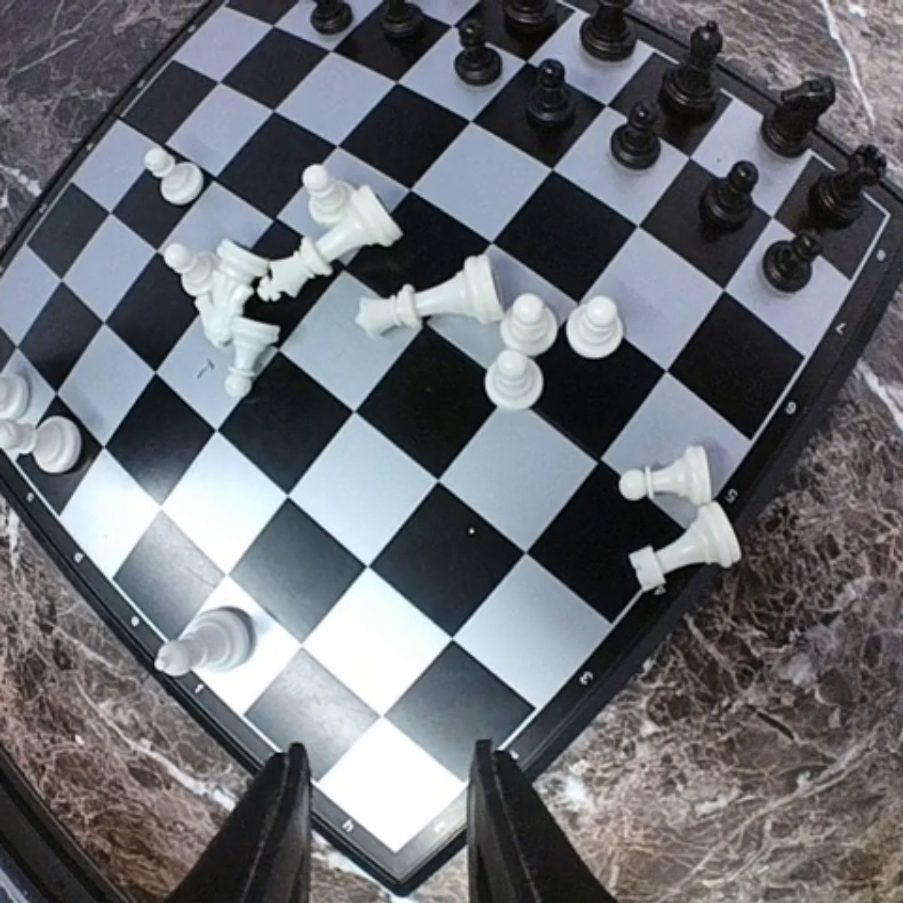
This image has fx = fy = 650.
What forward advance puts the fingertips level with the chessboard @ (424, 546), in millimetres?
88mm
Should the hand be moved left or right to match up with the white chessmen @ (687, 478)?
Right
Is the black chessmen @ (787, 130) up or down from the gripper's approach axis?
Up
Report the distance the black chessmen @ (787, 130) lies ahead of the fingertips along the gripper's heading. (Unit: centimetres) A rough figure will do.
12cm
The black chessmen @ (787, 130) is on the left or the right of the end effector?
Right
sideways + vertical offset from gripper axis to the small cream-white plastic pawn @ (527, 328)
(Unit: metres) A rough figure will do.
0.04m to the right and 0.05m up
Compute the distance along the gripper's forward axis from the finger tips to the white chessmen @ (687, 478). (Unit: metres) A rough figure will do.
0.07m
